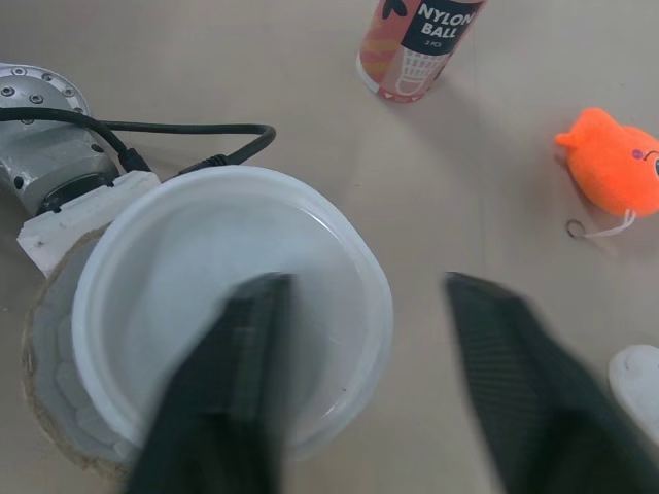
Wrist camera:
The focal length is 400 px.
depth at the point at <228, 67> (centimeters):
30.5
depth separation the point at <105, 376> to the point at <604, 181> (centimeters):
24.1
range to the point at <485, 262> (centimeters):
29.9
camera-to-point at <631, 222> distance (centimeters):
31.2
proximity winner the point at <49, 185> vs the point at <638, 213>:
point at <49, 185>
